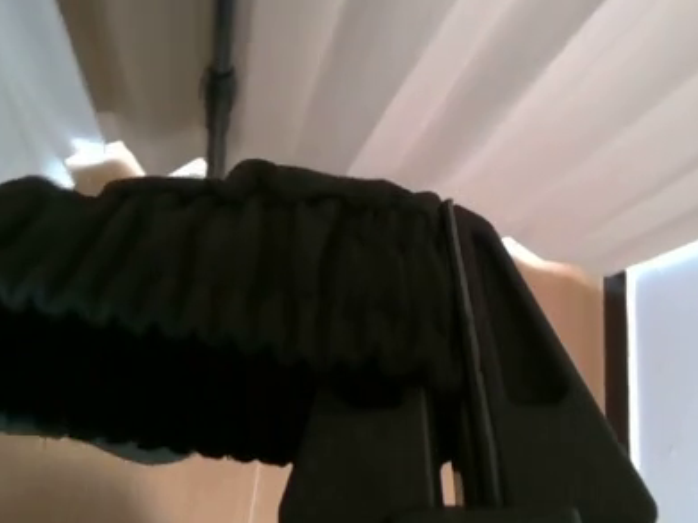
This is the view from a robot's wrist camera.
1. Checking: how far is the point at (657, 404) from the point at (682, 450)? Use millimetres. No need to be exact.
122
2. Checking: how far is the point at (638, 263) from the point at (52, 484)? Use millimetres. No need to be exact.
1392
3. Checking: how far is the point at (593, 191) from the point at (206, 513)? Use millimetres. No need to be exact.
1008
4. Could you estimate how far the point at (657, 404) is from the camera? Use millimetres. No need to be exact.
1302
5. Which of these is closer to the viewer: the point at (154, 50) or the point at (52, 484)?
point at (154, 50)
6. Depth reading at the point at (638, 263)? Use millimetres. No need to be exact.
1427
